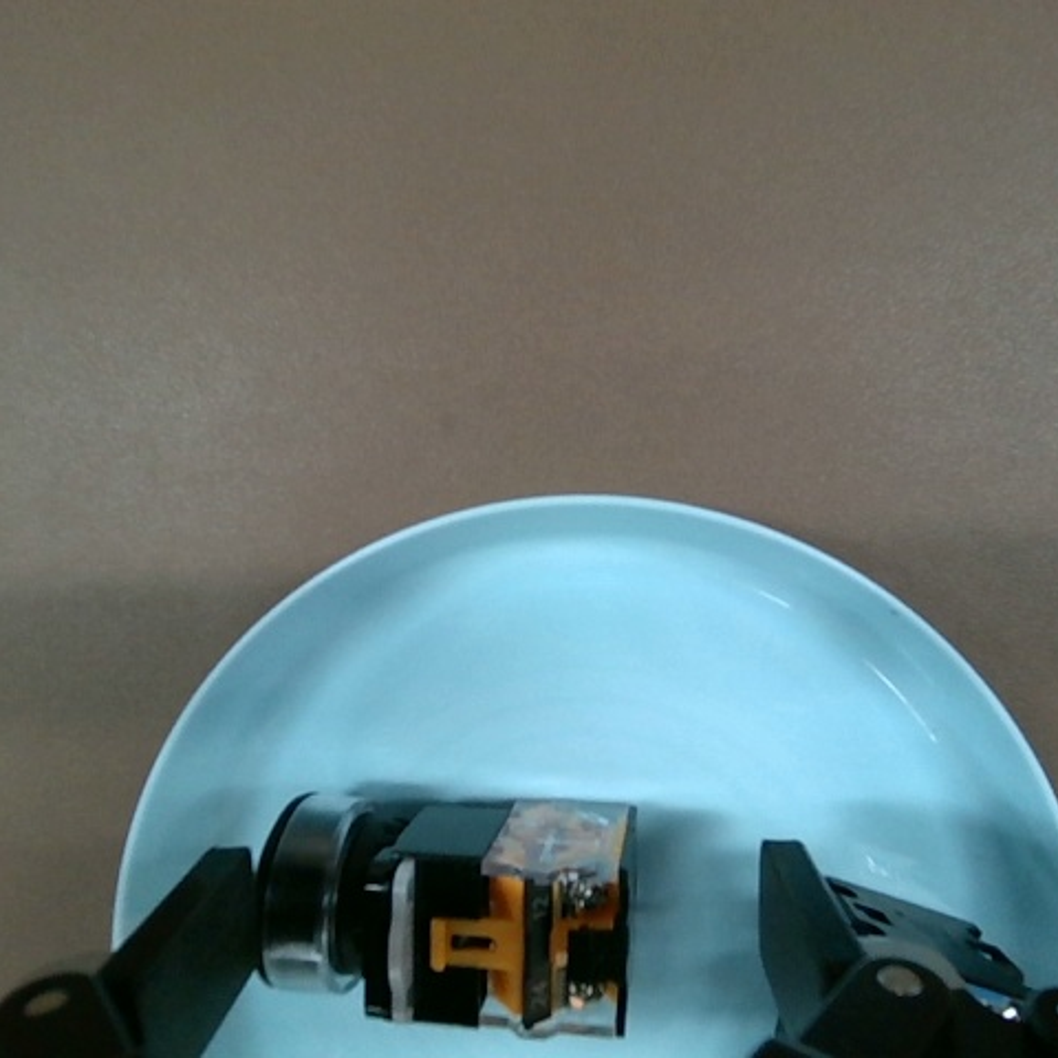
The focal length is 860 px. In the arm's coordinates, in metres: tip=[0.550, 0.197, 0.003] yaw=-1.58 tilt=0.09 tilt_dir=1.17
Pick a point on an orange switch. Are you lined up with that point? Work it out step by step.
Orange switch: pixel (494, 920)
Going straight down, the gripper lands at: (513, 861)
Gap right in the image ≈ 0.000 m
Gap up in the image ≈ 0.000 m
Image right, in the arm's axes = (cos(yaw), sin(yaw)) = (cos(-1.58), sin(-1.58)) = (-0.009, -1.000)
Image up, in the arm's axes = (-sin(yaw), cos(yaw)) = (1.000, -0.009)
Move = gap right · image right + gap up · image up = 0.000 · (-0.009, -1.000) + 0.000 · (1.000, -0.009) = (0.000, 0.000) m
Goal = tip + move = (0.550, 0.197) + (0.000, 0.000) = (0.550, 0.197) m
Length of the move = √(0.000² + 0.000²) = 0.000 m
Lined up (within 0.02 m)? 0.000 < 0.02, so yes
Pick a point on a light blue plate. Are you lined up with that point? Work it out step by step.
Light blue plate: pixel (605, 640)
Going straight down, the gripper lands at: (513, 861)
Gap right in the image ≈ 0.018 m
Gap up in the image ≈ 0.041 m
Image right, in the arm's axes = (cos(yaw), sin(yaw)) = (cos(-1.58), sin(-1.58)) = (-0.009, -1.000)
Image up, in the arm's axes = (-sin(yaw), cos(yaw)) = (1.000, -0.009)
Move = gap right · image right + gap up · image up = 0.018 · (-0.009, -1.000) + 0.041 · (1.000, -0.009) = (0.041, -0.018) m
Goal = tip + move = (0.550, 0.197) + (0.041, -0.018) = (0.591, 0.179) m
Length of the move = √(0.041² + (-0.018)²) = 0.045 m
Lined up (within 0.02 m)? 0.045 ≥ 0.02, so no
